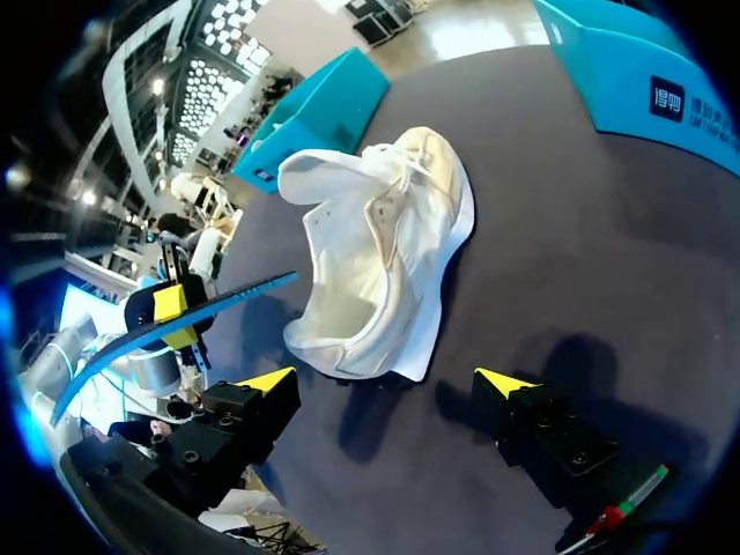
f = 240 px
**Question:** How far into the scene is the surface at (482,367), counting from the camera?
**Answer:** about 7.5 in

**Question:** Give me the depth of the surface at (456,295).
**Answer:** about 8.9 in

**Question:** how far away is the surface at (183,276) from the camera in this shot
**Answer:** about 7.0 in

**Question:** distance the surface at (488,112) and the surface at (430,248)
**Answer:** about 10.0 in

